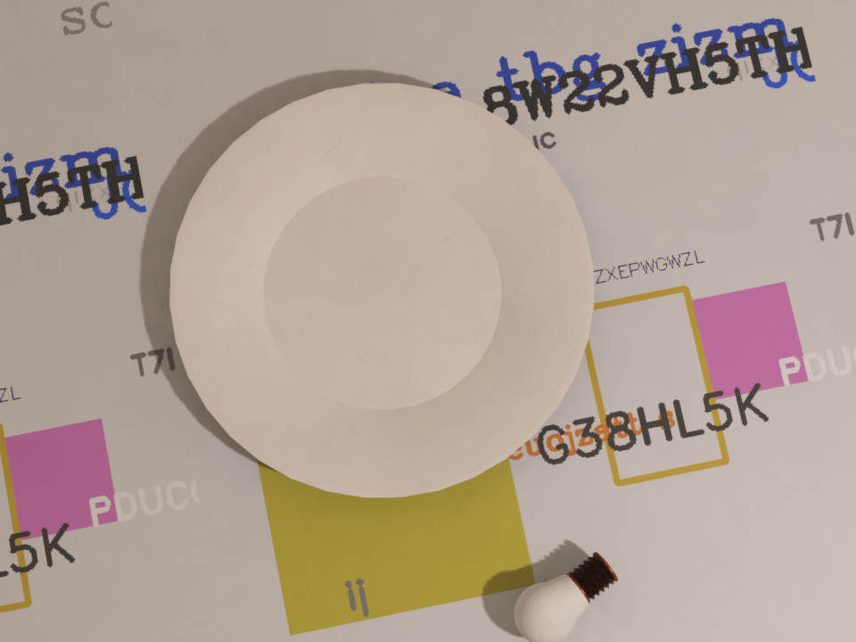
- Has the plate located at <382, 290> got more than 1900 millimetres of space between it and the camera?
- No.
- I want to know how far the bulb located at <561, 601> is from the camera.
- Approximately 875 millimetres.
- Give me the range from the camera to the spot at <719, 444>.
- Approximately 915 millimetres.
- depth from camera for the spot at <261, 349>
- Approximately 915 millimetres.
- What is the distance between the camera and the spot at <276, 406>?
- Approximately 906 millimetres.
- Are the camera and the spot at <201, 381> more than 500 millimetres apart?
- Yes.
- Estimate the distance from the camera to the spot at <648, 226>.
- Approximately 935 millimetres.
